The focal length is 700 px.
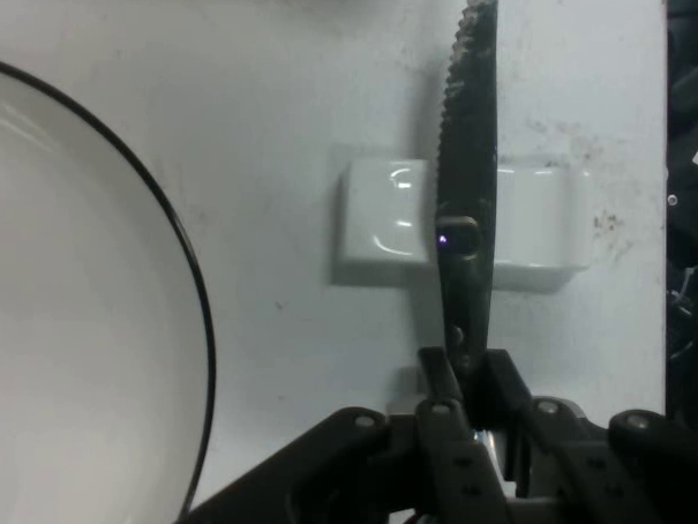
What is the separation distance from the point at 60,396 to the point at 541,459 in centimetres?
14.0

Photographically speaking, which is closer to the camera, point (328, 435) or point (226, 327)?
point (328, 435)

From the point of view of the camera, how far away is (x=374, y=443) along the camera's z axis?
0.130 metres

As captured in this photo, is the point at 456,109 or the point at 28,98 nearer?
the point at 456,109

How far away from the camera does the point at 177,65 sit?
21.2 centimetres

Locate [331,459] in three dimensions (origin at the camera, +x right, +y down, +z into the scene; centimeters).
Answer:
(-0.3, 3.4, 12.1)

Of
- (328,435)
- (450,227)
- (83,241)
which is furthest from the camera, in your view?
(83,241)

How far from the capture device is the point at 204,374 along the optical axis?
7.97 inches

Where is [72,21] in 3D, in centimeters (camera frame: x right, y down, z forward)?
(-8.4, -7.3, 21.3)

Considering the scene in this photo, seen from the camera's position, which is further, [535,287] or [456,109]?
[535,287]

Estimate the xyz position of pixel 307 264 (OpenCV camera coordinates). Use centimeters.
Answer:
(-1.2, 0.1, 20.8)

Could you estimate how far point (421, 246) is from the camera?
0.626ft

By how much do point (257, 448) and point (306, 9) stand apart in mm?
132

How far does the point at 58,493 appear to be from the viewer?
0.654 feet

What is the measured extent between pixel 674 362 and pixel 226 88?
474 millimetres

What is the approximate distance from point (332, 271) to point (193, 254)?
4.1 cm

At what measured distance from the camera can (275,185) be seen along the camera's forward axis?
0.210 metres

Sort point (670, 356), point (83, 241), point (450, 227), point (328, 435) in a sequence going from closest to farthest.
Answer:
point (328, 435) → point (450, 227) → point (83, 241) → point (670, 356)

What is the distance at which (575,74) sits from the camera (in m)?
0.214

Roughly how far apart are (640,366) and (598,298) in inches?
0.92

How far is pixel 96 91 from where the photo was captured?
211mm

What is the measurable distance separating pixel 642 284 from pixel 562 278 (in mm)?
24

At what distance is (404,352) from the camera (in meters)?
0.206
